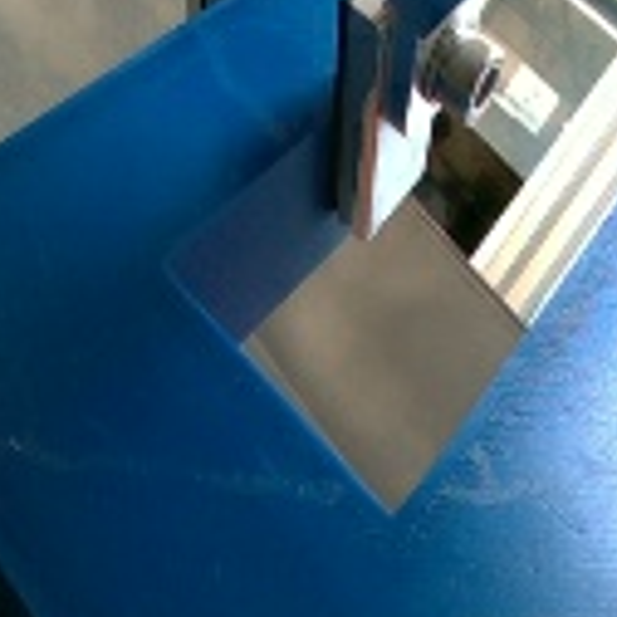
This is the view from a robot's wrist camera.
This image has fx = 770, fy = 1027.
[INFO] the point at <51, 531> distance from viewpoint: 9.0 centimeters
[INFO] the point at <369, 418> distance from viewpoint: 58.8 centimeters
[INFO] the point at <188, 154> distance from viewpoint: 11.9 centimeters
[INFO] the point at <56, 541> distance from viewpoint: 9.0 centimeters
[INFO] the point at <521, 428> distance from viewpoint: 10.2 centimeters
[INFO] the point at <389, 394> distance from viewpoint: 58.9 centimeters
